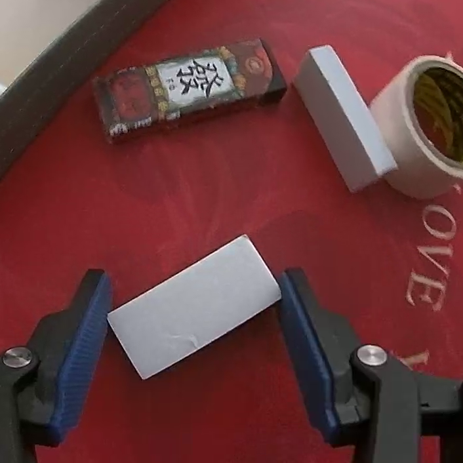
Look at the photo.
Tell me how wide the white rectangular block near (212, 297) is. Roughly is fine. approximately 0.02 m
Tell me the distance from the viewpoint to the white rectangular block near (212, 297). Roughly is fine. approximately 0.12 m
